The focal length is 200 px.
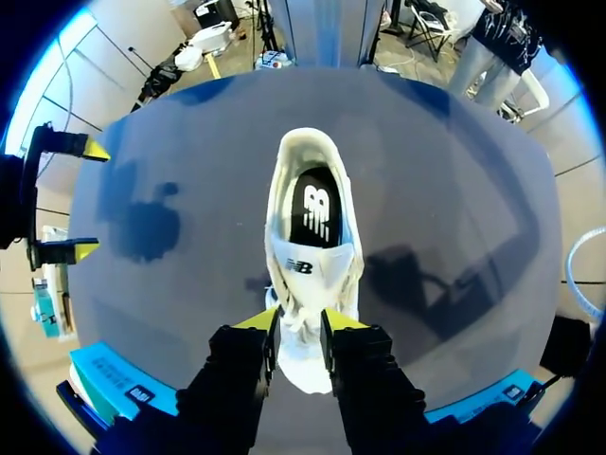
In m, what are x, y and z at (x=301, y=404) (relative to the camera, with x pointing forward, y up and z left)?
(0.229, -0.271, 0.000)

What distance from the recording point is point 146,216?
0.930 ft

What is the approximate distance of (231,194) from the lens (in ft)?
0.885

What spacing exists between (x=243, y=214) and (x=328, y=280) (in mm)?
170

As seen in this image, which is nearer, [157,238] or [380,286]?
[380,286]

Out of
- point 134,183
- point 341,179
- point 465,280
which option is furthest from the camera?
point 134,183

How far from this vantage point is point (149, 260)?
275mm

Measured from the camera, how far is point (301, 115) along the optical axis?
10.74 inches

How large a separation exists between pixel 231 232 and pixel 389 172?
235 mm

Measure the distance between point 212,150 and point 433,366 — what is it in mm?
502

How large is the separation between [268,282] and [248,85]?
1.128 ft

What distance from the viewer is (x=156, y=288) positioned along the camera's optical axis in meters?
0.269

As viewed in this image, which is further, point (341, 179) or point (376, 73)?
point (376, 73)

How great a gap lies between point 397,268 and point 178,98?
533 millimetres

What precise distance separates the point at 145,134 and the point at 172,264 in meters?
0.312

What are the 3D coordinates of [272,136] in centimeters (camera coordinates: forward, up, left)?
(27.3, 14.4, 4.3)

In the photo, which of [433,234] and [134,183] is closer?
[433,234]

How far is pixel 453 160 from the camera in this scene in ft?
0.801

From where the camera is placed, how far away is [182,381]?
9.76 inches

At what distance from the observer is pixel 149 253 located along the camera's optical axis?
0.276 meters

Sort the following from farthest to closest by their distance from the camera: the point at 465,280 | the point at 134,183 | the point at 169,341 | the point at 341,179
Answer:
the point at 134,183 → the point at 169,341 → the point at 465,280 → the point at 341,179

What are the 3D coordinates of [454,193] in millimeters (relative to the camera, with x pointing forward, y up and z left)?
(240, 60, -239)

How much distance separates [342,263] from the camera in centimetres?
13.8
